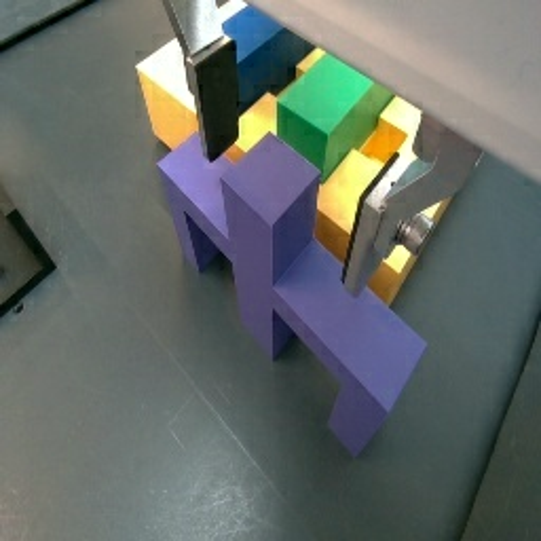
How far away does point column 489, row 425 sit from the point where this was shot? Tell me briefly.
About 189 millimeters.
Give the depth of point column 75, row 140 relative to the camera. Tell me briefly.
Approximately 305 millimeters.
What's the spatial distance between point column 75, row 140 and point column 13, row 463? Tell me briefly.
About 214 millimeters apart.
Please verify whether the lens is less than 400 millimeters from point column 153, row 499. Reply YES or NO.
YES
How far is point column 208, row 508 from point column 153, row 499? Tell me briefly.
Roughly 30 millimeters.
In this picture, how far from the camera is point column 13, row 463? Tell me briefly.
186 millimeters.
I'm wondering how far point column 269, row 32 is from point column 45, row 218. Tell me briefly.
About 206 millimeters.
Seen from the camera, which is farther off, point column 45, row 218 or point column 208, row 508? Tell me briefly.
Point column 45, row 218, I'd say.
